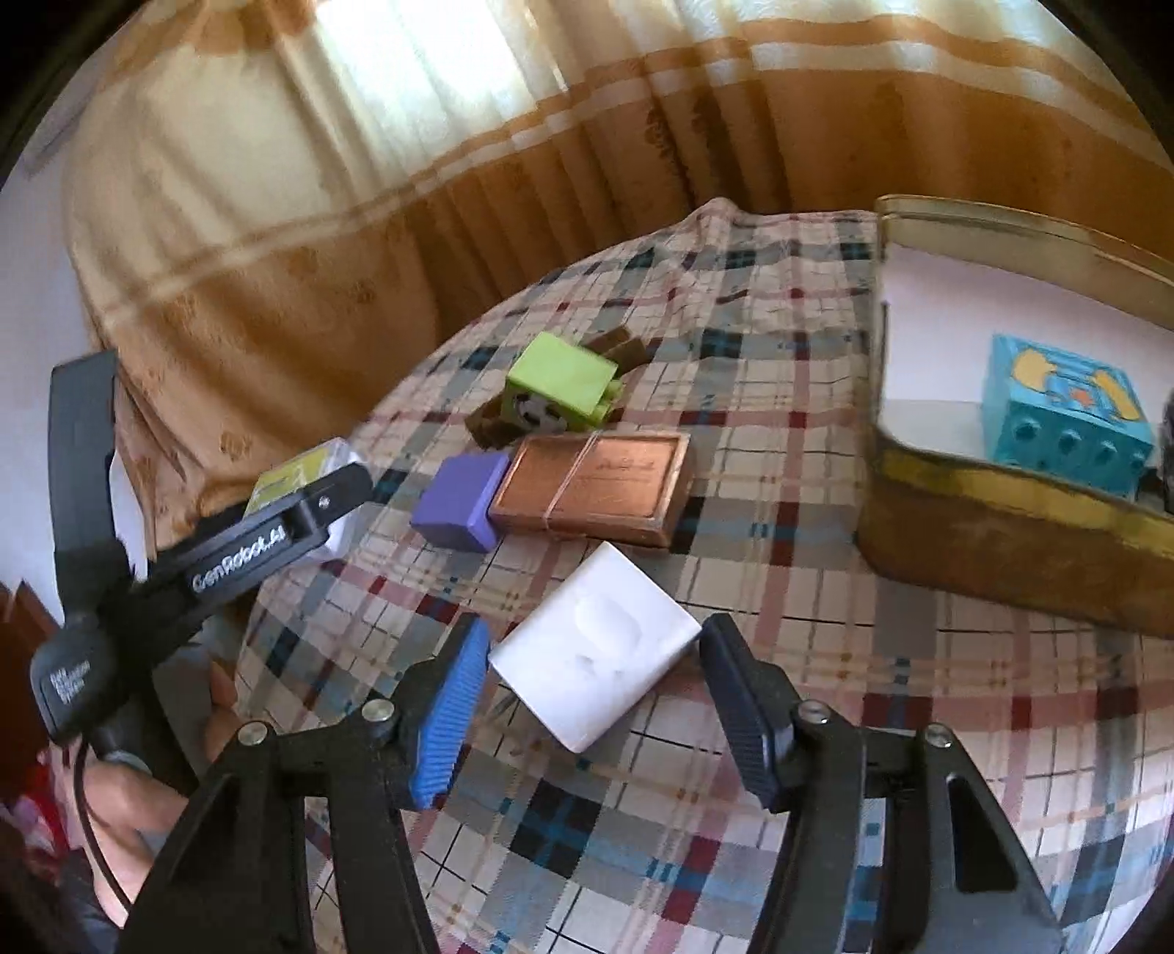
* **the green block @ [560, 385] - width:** 4.3 cm
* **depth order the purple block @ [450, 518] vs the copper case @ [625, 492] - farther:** the purple block
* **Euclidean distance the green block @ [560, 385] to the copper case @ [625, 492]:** 5.6 cm
